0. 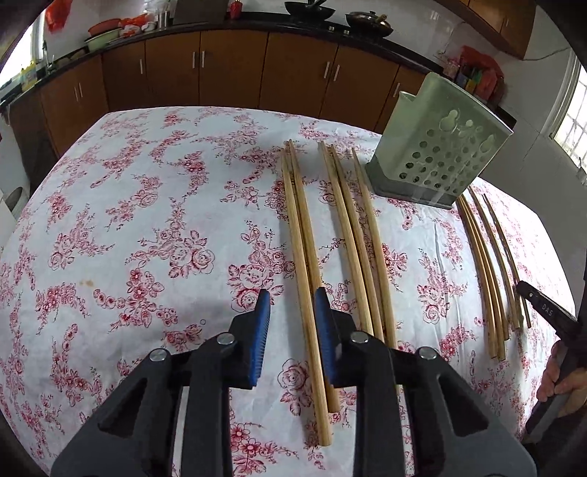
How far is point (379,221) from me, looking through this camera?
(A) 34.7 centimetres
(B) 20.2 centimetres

(B) 20.2 centimetres

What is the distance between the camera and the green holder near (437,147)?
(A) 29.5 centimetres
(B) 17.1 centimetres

(B) 17.1 centimetres

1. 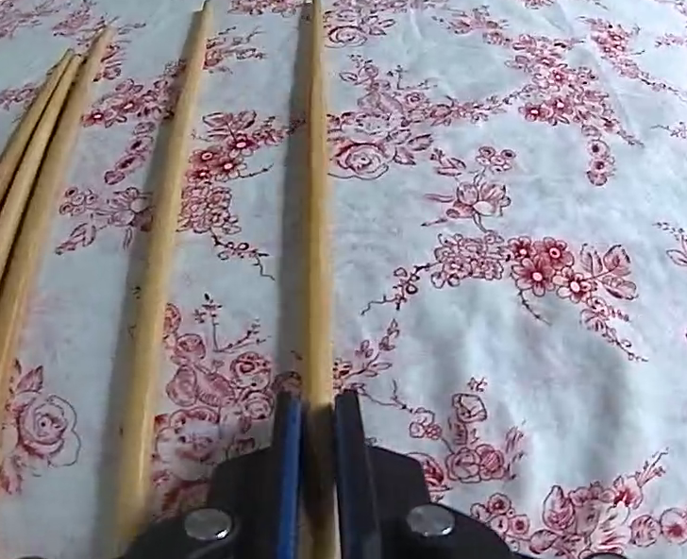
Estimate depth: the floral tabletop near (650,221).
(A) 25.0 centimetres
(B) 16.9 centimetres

(B) 16.9 centimetres

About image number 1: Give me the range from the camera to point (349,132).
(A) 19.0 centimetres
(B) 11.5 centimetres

(A) 19.0 centimetres

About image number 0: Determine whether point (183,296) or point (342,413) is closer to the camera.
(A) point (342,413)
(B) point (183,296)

(A) point (342,413)

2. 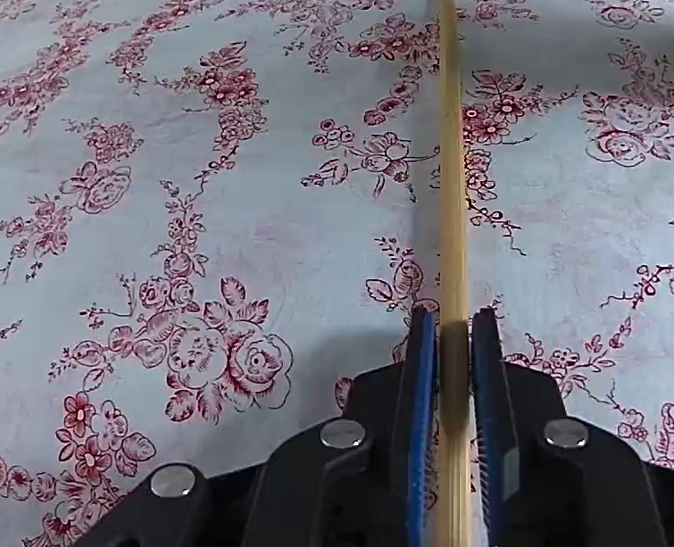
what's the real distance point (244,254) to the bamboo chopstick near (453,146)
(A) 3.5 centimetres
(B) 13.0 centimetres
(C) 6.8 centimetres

(C) 6.8 centimetres

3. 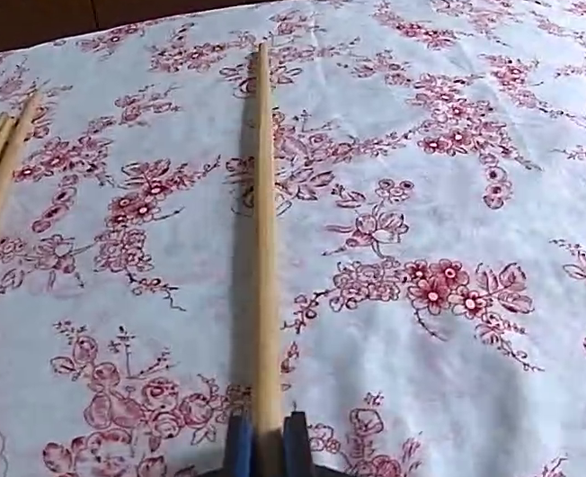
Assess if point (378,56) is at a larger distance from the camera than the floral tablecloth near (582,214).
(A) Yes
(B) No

(A) Yes

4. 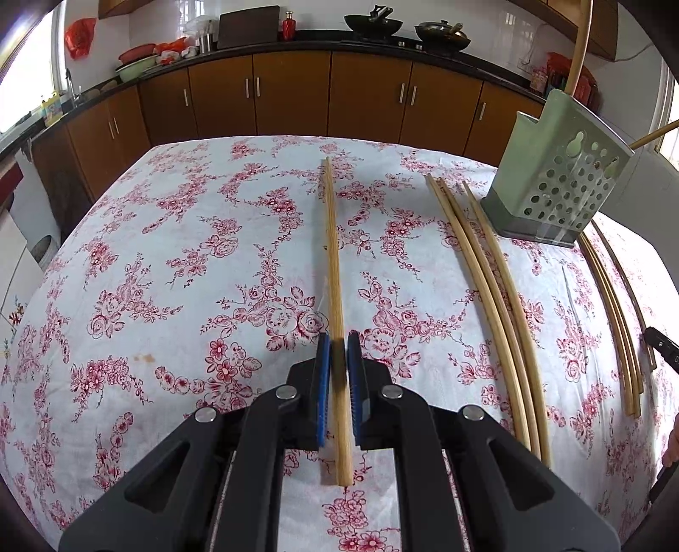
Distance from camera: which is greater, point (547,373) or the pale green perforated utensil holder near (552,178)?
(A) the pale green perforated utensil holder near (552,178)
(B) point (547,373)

(A) the pale green perforated utensil holder near (552,178)

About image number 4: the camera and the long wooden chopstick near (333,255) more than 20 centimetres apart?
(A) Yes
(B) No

(B) No

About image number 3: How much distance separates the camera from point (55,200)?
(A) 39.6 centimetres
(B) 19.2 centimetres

(B) 19.2 centimetres

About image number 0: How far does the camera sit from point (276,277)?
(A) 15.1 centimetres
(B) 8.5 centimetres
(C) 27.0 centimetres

(A) 15.1 centimetres

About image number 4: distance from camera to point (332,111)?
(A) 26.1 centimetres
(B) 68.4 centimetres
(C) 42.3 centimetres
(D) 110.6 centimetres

(D) 110.6 centimetres

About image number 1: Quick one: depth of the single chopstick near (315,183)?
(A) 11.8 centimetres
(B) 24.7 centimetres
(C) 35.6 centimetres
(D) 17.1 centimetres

(D) 17.1 centimetres

